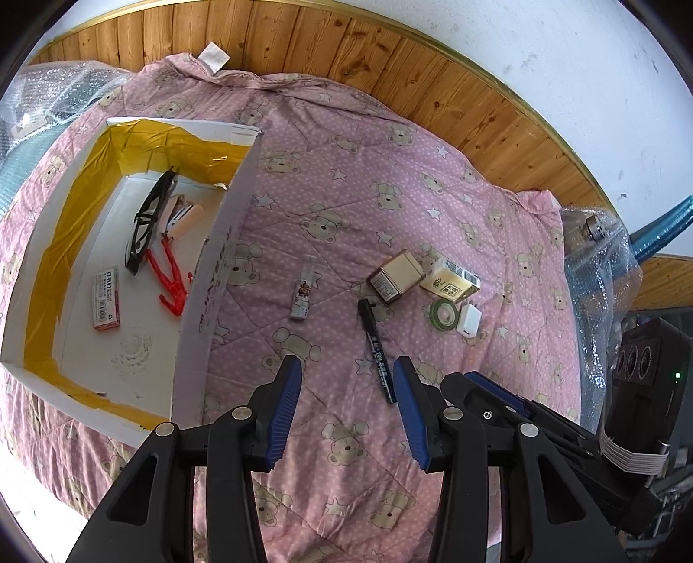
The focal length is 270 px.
- estimated depth of the pink quilt at pixel (390, 173): 16.7 in
- lens-to-spot at (362, 174) distance: 16.0 in
- depth reading for the white box at pixel (217, 268): 8.7 in
- the marker at pixel (376, 351) z-depth: 12.3 in
- nearer to lens (the spot at (334, 367) / the spot at (516, 386)): the spot at (334, 367)
